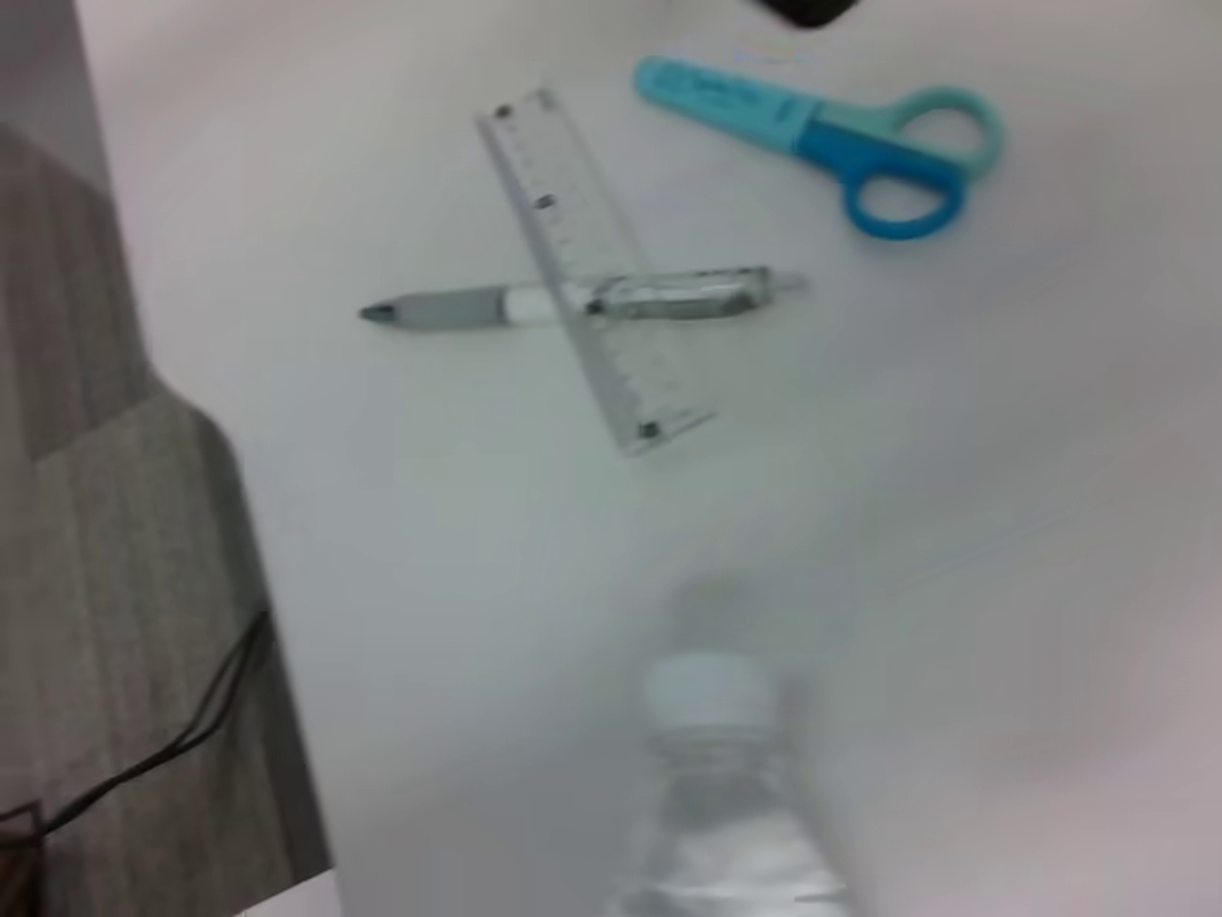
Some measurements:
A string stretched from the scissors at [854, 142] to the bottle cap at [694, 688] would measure 17 cm.
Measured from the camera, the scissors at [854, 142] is 34 cm away.
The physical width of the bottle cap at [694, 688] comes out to 2 cm.
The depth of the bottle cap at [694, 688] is 30 cm.
